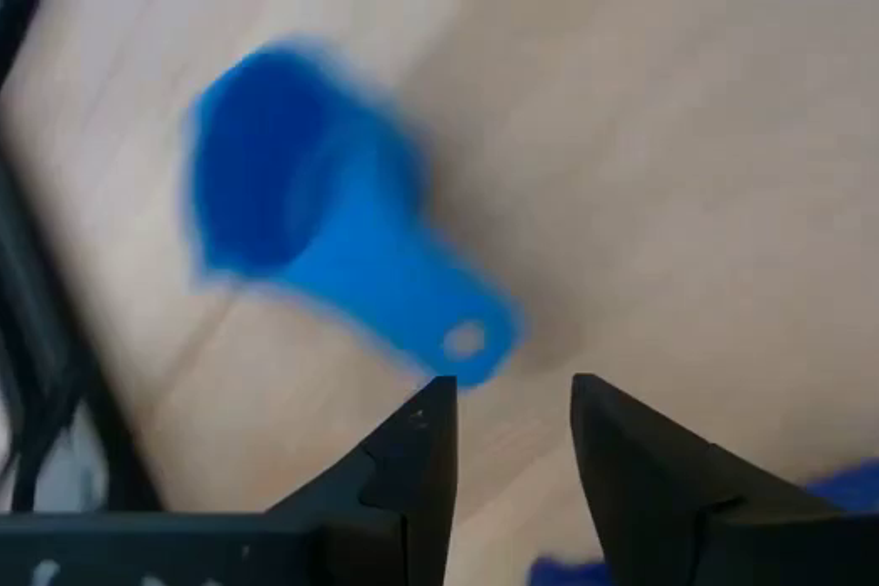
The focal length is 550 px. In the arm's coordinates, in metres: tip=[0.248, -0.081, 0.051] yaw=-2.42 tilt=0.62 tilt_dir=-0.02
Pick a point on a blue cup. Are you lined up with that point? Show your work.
Blue cup: at (387, 269)
Going straight down, the gripper lands at: (594, 379)
Gap right in the image ≈ -0.045 m
Gap up in the image ≈ 0.032 m
Image right, in the arm's axes = (cos(yaw), sin(yaw)) = (cos(-2.42), sin(-2.42)) = (-0.751, -0.661)
Image up, in the arm's axes = (-sin(yaw), cos(yaw)) = (0.661, -0.751)
Move = gap right · image right + gap up · image up = -0.045 · (-0.751, -0.661) + 0.032 · (0.661, -0.751) = (0.055, 0.006) m
New position = tip + move = (0.248, -0.081) + (0.055, 0.006) = (0.303, -0.075) m
Length of the move = √(0.055² + 0.006²) = 0.055 m
Lined up (within 0.02 m)? 0.055 ≥ 0.02, so no
